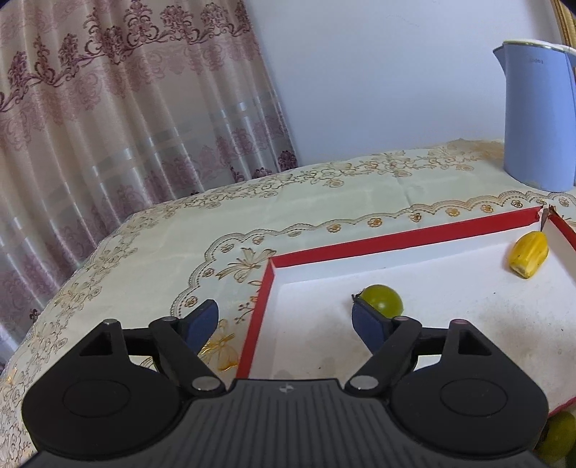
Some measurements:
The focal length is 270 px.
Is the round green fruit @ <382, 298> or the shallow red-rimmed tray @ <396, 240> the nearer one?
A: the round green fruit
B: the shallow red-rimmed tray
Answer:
A
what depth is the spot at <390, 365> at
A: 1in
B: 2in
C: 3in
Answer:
C
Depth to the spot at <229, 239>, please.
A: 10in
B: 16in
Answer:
B
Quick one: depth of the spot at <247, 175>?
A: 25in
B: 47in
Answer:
B
